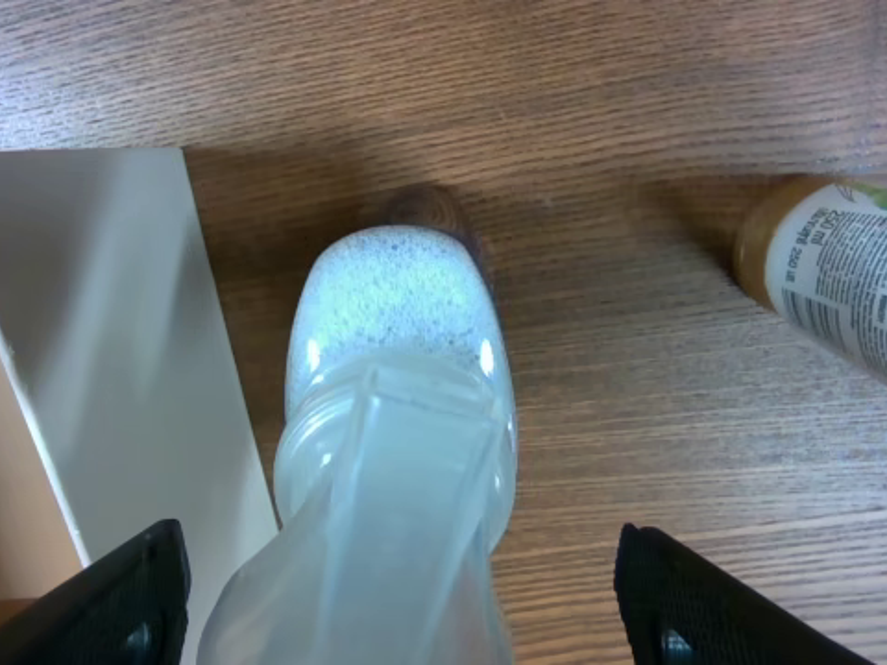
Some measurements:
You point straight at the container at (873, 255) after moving 4.2 inches right and 1.2 inches up.
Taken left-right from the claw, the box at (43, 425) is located 3.0 inches left.
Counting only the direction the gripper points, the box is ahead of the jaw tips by 1.2 inches.
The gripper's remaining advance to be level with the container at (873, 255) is 2.4 inches.
